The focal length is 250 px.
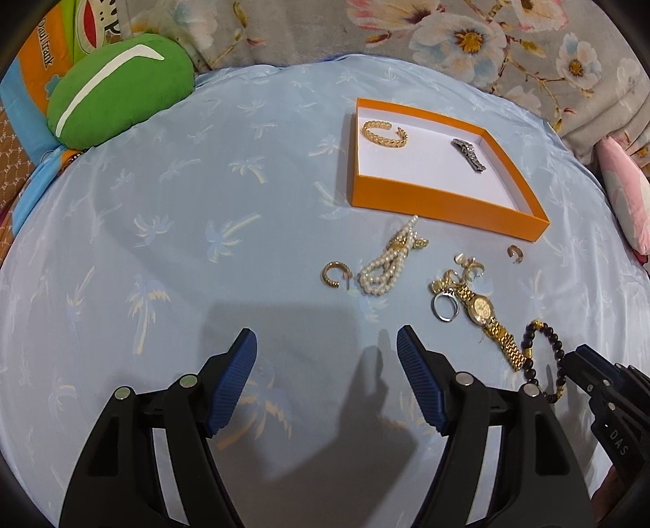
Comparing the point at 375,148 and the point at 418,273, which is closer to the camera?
the point at 418,273

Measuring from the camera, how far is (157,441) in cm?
8.9

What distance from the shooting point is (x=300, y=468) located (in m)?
0.09

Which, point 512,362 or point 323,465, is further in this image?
point 512,362

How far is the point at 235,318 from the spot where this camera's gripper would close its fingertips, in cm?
5.4

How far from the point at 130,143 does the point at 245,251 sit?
12.98 inches

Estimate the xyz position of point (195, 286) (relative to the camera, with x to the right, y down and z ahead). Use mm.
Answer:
(-86, 15, 149)

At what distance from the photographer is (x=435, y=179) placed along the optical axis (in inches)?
9.27

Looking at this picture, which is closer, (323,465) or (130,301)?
(323,465)

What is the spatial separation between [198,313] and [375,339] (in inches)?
4.26

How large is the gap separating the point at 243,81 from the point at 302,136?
9.23 inches

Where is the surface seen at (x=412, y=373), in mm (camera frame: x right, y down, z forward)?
(36, 45, 92)

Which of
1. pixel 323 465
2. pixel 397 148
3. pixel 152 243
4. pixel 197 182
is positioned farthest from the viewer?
pixel 397 148

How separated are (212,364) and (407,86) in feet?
1.62

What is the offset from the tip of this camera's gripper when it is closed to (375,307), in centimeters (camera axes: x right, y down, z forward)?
(3.2, -0.8, 2.0)

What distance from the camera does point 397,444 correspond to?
0.10m

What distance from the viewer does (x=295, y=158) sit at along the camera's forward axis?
239 millimetres

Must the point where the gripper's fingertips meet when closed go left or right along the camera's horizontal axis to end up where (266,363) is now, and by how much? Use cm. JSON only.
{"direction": "left", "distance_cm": 3.2}

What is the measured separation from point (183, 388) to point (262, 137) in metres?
0.28

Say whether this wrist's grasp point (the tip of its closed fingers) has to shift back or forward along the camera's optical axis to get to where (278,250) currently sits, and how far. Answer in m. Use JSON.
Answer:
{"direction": "forward", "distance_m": 0.039}

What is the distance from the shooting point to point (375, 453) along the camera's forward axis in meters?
0.10

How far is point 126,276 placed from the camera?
147mm

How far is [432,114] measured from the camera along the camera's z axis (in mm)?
288

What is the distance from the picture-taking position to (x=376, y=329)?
14.2 centimetres

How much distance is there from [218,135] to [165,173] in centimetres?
8.9

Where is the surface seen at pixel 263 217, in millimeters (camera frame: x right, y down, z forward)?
(-47, -36, 187)

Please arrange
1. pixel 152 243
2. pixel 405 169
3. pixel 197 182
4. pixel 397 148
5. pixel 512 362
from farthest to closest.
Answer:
1. pixel 397 148
2. pixel 405 169
3. pixel 197 182
4. pixel 152 243
5. pixel 512 362
